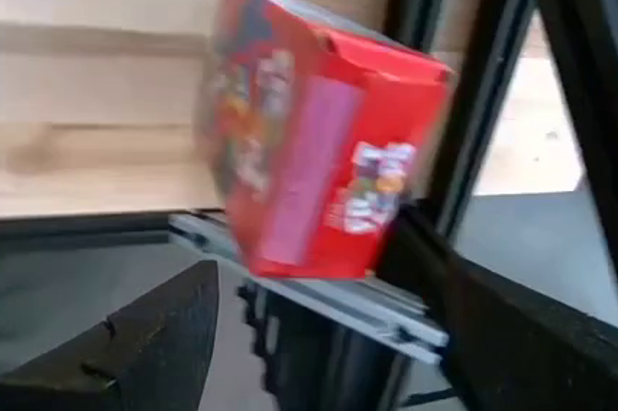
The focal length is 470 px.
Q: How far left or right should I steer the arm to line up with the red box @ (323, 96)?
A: 0.1 in to the left
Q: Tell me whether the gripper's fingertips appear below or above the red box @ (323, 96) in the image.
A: below
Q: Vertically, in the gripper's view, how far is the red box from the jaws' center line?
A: 1.5 in up
